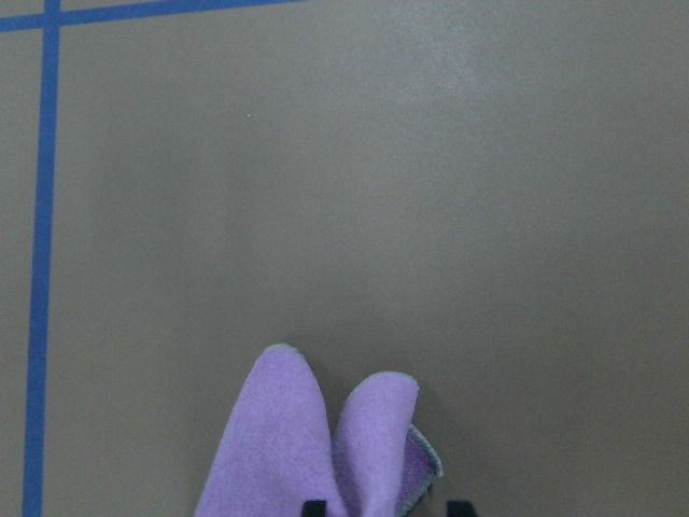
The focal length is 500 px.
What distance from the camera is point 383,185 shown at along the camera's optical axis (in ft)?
0.906

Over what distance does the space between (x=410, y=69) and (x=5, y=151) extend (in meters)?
0.239

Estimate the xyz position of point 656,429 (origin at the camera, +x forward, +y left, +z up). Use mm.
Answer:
(248, -155, -86)

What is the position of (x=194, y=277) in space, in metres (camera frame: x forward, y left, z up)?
(0.270, 0.082, -0.011)

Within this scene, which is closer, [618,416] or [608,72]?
[618,416]

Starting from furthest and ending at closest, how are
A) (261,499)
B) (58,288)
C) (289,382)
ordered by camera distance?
(58,288) > (289,382) > (261,499)

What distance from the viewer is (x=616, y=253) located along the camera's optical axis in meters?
0.264

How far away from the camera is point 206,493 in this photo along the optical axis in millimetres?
209

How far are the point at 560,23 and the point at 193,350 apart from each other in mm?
279

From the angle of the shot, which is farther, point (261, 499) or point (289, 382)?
point (289, 382)

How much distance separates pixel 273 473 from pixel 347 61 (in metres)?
0.223

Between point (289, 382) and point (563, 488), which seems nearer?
point (289, 382)

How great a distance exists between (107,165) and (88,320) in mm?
88

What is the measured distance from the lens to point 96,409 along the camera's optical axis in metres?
0.259

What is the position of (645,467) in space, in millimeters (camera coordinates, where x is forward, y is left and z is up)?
(245, -148, -104)

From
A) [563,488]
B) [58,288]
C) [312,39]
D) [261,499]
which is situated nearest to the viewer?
[261,499]

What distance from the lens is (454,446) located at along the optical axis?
9.81 inches

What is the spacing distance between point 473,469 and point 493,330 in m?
0.070

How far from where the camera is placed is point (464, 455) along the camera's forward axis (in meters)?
0.248

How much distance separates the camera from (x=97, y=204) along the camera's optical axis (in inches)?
11.01

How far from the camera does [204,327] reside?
265mm

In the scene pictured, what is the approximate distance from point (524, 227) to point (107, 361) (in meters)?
0.234

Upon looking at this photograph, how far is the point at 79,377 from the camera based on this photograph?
0.860ft
